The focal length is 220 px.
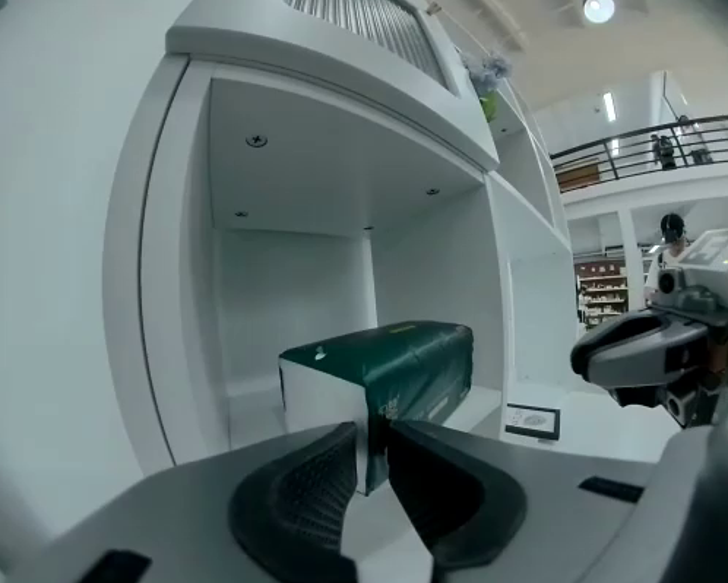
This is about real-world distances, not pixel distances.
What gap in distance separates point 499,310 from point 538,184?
504 millimetres

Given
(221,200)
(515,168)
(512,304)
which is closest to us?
(221,200)

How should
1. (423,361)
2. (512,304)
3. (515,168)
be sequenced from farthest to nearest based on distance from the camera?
(512,304), (515,168), (423,361)

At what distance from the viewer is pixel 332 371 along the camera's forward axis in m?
0.106

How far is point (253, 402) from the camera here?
9.48 inches

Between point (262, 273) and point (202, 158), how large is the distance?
212mm

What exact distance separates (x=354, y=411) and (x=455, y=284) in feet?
0.688

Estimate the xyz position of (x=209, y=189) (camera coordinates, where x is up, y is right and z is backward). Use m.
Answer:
(0.098, -0.141, -0.174)

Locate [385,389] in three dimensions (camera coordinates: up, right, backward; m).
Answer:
(-0.047, 0.010, -0.100)

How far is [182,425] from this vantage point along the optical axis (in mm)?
63

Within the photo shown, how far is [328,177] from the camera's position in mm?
204

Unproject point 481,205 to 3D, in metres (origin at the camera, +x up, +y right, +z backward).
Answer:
(0.099, 0.130, -0.226)

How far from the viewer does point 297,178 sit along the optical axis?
0.199m

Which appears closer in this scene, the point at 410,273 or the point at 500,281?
the point at 500,281

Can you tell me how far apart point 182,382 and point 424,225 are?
0.299m

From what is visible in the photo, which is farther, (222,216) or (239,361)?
(239,361)

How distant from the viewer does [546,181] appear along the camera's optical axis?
46.6 centimetres

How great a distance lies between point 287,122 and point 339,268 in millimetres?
265

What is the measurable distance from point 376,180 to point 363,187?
0.060 feet

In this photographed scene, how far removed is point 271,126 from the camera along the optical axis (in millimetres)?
128

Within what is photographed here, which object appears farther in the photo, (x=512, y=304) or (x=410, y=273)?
(x=512, y=304)

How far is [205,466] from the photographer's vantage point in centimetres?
4.7

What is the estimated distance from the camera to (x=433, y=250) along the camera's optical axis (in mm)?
284
